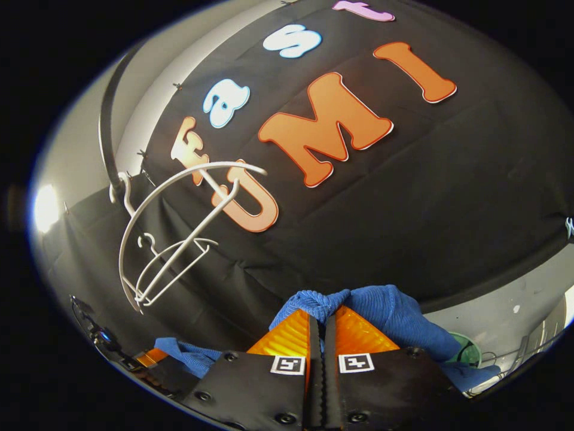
Q1. How far does the blue garment at pixel 388,317 lie from the point of view of this shot?
A1. Measured from the camera, the blue garment at pixel 388,317 is 116 millimeters away.

Q2. Is the camera closer to point 337,206 than to point 259,330?
A2. yes

Q3. Tell me which of point 288,342 and point 240,120 is more distant from the lens.
A3. Between point 288,342 and point 240,120, the object deeper in the scene is point 240,120.

Q4. Taking 300 millimeters as the threshold, is point 238,86 beyond it from the camera?
A4. yes

Q5. So how far away from us is point 469,294 in this picture?
A5. Point 469,294 lies at roughly 542 millimeters from the camera.

Q6. Camera distance of point 275,239?
A6. Seen from the camera, point 275,239 lies at a depth of 860 millimeters.

